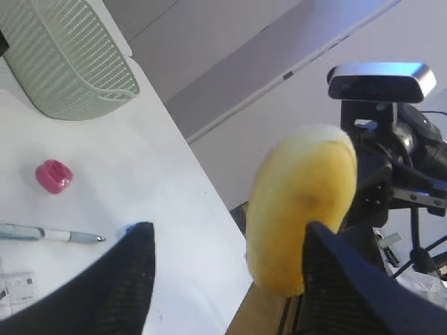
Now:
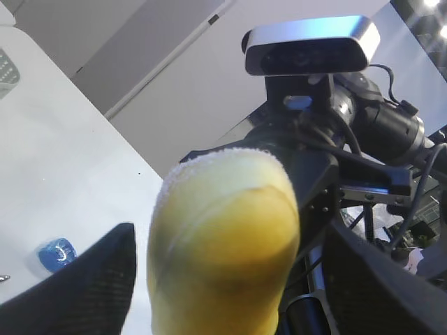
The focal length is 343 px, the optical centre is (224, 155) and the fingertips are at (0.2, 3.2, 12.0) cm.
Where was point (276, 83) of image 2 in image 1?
[351, 106]
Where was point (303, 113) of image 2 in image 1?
[369, 131]
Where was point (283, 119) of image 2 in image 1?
[352, 132]
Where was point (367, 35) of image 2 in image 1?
[425, 79]
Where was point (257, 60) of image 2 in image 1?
[338, 87]
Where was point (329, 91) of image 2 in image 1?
[392, 118]
